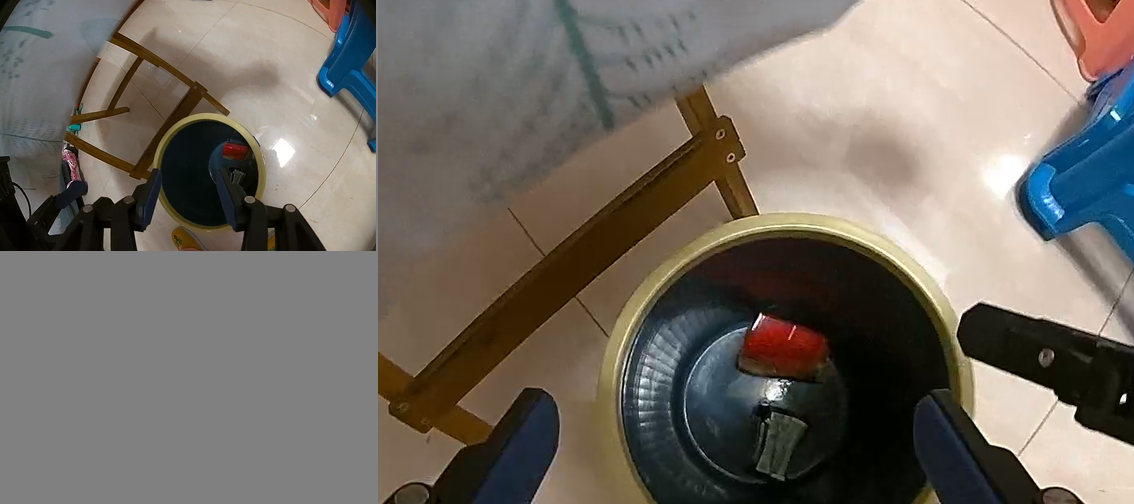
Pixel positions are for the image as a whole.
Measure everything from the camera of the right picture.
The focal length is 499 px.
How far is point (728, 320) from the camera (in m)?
0.48
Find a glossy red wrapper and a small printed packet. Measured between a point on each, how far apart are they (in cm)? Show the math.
Glossy red wrapper: at (784, 345), depth ≈ 47.7 cm
Small printed packet: at (778, 444), depth ≈ 45.5 cm
Gap in the image plane ≈ 9.5 cm
Depth gap = 47.7 - 45.5 = 2.2 cm
Total distance = √(gap in the image plane² + depth gap²) = √(9.5² + 2.2²) = 9.8 cm
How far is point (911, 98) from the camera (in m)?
0.64
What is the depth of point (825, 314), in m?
0.44
